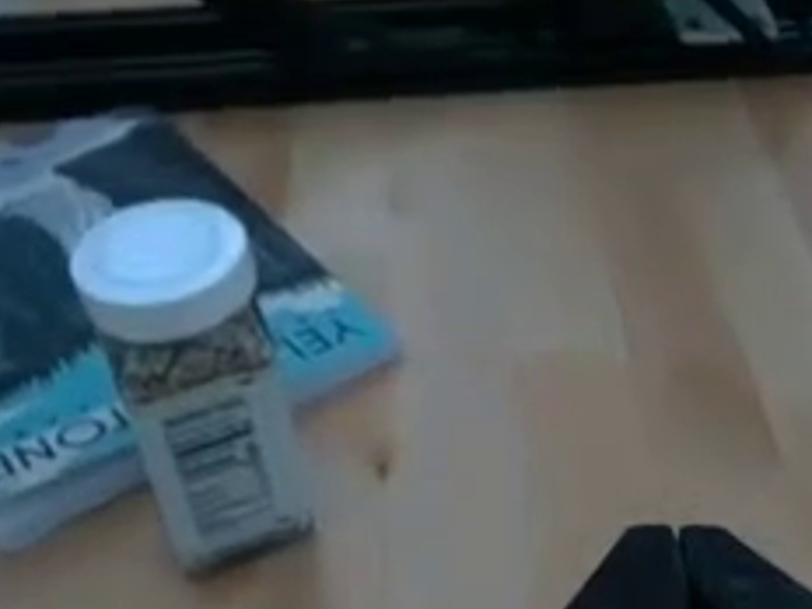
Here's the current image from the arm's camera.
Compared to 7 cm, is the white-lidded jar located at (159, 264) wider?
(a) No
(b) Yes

(a)

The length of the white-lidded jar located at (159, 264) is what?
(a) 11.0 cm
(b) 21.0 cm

(a)

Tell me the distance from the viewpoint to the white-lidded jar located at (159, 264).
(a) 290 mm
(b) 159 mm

(a)

